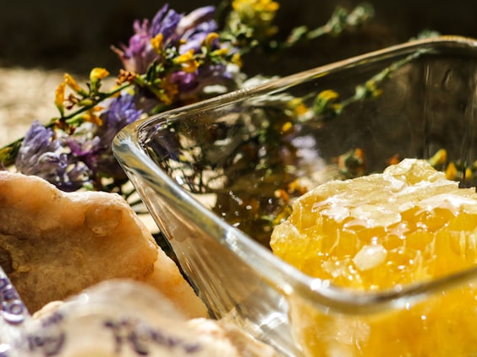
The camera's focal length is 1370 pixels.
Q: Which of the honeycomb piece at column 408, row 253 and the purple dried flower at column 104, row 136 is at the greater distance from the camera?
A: the purple dried flower
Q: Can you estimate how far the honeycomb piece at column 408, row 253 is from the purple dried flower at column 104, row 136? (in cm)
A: 9.2 cm
